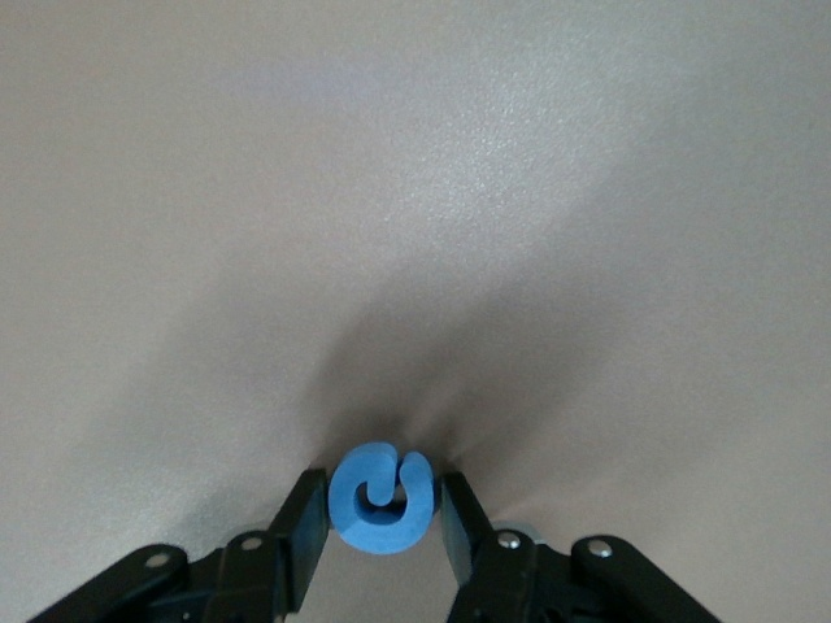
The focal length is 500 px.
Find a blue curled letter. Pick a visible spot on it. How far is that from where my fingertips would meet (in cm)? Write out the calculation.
Where the fingertips would meet: pixel (385, 496), depth: about 16.4 cm
Blue curled letter: pixel (373, 528), depth: about 14.8 cm
Forward = object depth - fingertip depth = 14.8 - 16.4 = -1.6 cm
Right of the fingertips: about -0.3 cm
Down from the fingertips: about 0.4 cm
Distance = sqrt(forward^2 + right^2 + down^2) = sqrt((-1.6)^2 + (-0.3)^2 + 0.4^2) = 1.7 cm
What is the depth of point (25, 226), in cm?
15.2
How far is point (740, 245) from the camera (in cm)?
14.5
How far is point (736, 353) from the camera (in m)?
0.147
